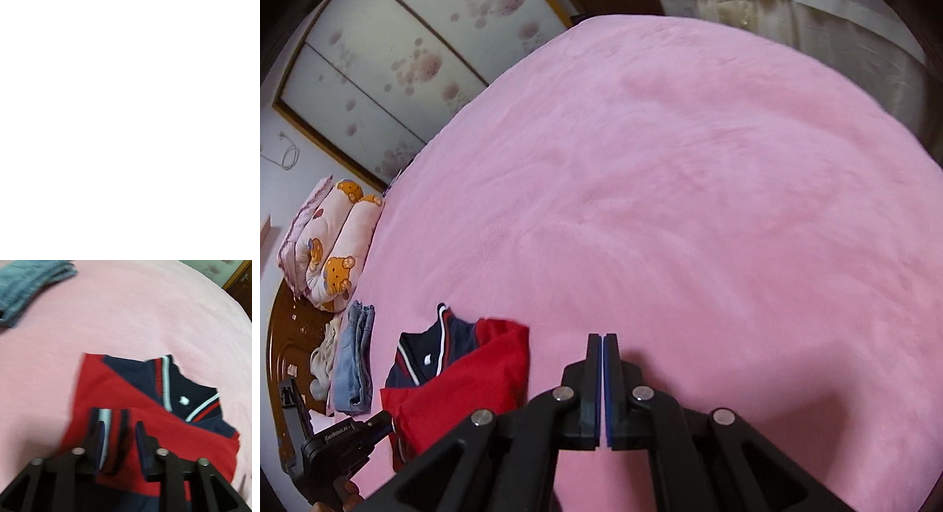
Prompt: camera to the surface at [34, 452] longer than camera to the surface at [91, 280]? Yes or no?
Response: no

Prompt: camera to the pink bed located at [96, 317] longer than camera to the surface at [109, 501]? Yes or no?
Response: yes

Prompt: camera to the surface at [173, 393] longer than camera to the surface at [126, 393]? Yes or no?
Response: yes

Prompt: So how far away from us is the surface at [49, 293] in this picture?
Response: 21.2 cm

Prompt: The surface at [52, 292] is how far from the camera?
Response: 21.4 cm

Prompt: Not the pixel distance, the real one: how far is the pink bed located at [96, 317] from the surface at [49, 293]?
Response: 13.5 cm

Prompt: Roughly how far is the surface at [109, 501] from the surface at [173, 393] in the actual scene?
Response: 16.4 cm

